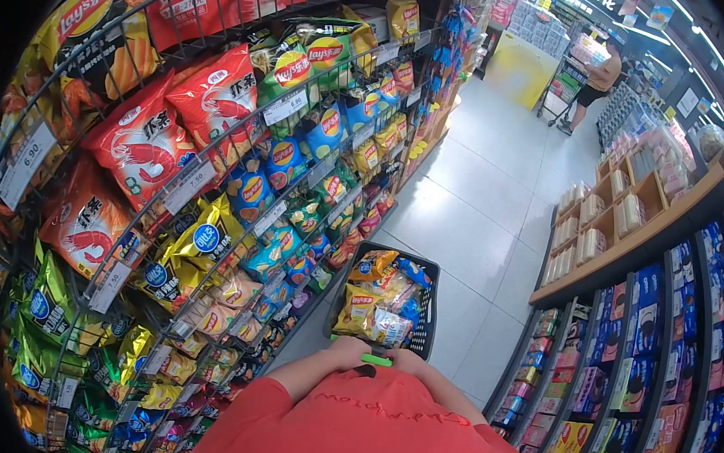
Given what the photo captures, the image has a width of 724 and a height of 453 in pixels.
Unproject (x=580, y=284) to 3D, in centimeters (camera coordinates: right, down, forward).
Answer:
(121.3, 30.2, 106.1)

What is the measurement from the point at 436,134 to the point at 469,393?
75.17 inches

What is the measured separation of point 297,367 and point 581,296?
1.515 m

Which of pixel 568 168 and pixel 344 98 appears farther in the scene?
pixel 568 168

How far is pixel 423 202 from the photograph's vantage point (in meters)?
1.866

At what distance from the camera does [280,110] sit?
41.4cm

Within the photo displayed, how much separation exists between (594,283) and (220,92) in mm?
1671

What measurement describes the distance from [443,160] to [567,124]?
225.9 cm

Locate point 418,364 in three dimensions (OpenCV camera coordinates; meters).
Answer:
(0.131, 0.327, 0.555)

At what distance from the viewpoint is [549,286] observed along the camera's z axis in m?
1.360

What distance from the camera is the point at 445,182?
1969 mm

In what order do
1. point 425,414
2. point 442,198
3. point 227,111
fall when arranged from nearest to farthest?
point 425,414
point 227,111
point 442,198

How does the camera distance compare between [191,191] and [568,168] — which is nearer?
[191,191]

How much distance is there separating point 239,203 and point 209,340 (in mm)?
449

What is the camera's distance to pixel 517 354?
4.197ft

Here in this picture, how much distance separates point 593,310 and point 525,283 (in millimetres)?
740

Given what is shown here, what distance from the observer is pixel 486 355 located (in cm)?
135.1

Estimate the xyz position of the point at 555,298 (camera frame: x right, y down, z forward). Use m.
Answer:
(1.179, 0.426, 1.240)

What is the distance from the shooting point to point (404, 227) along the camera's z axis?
1767 millimetres

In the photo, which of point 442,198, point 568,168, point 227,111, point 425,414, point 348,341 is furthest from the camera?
point 568,168

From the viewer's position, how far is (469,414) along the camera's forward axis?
38.7 centimetres

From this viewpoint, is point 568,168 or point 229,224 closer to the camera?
point 229,224

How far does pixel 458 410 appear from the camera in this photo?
0.398 metres
